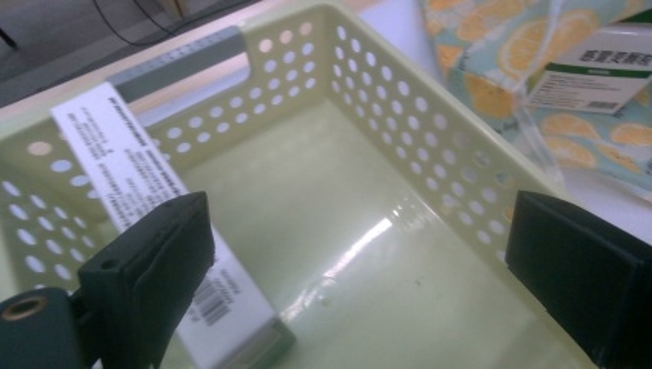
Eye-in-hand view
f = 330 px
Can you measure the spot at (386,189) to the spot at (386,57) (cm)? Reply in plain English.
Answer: The spot at (386,57) lies at a distance from the spot at (386,189) of about 8.9 centimeters.
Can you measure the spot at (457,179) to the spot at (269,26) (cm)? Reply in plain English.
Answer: The spot at (269,26) lies at a distance from the spot at (457,179) of about 14.6 centimeters.
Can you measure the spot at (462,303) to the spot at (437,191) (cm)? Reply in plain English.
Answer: The spot at (437,191) lies at a distance from the spot at (462,303) of about 7.0 centimeters.
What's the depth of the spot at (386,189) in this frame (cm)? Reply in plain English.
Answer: The camera is separated from the spot at (386,189) by 23.7 centimeters.
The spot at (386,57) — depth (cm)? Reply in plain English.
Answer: From the look of it, the spot at (386,57) is 19.5 centimeters from the camera.
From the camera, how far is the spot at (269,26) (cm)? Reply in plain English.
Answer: The camera is separated from the spot at (269,26) by 20.4 centimeters.
